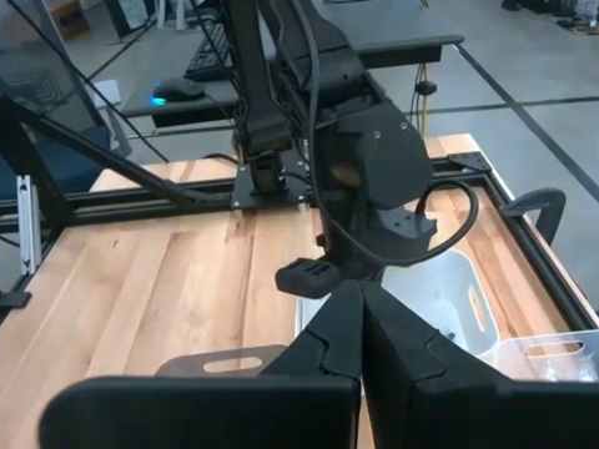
From where this photo was taken, how far away is the point at <573, 125>? Give it in inches. Round it.
96 inches.
Please report the distance between the lens and the point at <487, 152>. Give it in inches. Round it.
90 inches.
The point at <413, 62> and the point at <575, 358>: which is further from the camera?
The point at <413, 62>.
